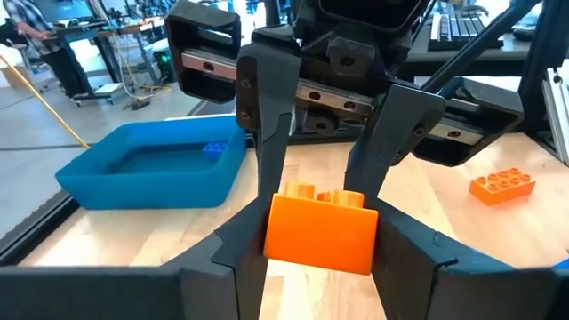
<question>Can you tell how far pixel (531, 144) is from the camera? Roughly is fine. Spell it out.</question>
<answer>forty-five centimetres</answer>
<question>i need the depth for pixel (96, 76)
Roughly is fine. Spell it out.</question>
<answer>four hundred forty-five centimetres</answer>
<question>Give me the depth of pixel (49, 282). Roughly is fine. Spell it out.</question>
<answer>four centimetres</answer>
<question>For this image, determine the depth of pixel (105, 293). Roughly is fine. Spell it out.</question>
<answer>four centimetres</answer>
<question>Compute the depth difference, pixel (78, 148) minus pixel (226, 267). Roughly is fine. Spell it out.</question>
<answer>two hundred seventy-one centimetres</answer>
